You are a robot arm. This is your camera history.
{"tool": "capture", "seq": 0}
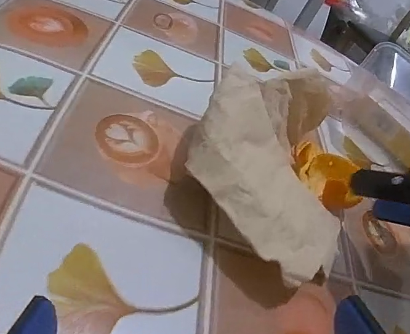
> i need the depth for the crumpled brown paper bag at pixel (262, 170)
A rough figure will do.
20 centimeters
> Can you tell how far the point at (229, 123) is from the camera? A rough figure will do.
19 centimeters
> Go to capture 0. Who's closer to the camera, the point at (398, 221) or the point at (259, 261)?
The point at (259, 261)
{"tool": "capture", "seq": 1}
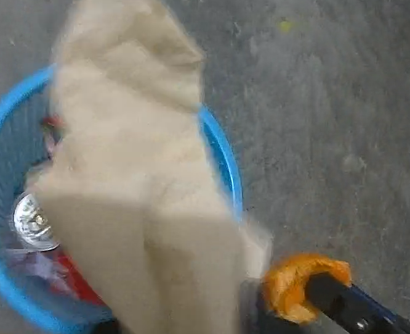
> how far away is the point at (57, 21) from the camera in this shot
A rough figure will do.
53 centimeters
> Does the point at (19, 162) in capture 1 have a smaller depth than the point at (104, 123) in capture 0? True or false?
False
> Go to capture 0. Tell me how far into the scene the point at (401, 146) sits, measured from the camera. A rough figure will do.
34 centimeters
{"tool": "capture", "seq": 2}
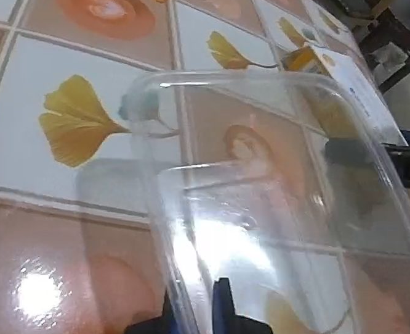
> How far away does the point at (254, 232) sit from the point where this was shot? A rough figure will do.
17 centimeters
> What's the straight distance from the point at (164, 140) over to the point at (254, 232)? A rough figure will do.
6 centimeters
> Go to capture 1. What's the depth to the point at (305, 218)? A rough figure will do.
70 centimeters
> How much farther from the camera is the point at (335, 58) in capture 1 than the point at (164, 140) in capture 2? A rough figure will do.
68 centimeters
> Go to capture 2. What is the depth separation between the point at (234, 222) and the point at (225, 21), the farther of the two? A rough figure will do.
12 centimeters
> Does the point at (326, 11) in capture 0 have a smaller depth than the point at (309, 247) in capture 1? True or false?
False
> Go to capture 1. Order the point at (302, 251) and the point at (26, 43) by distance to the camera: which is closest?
The point at (26, 43)
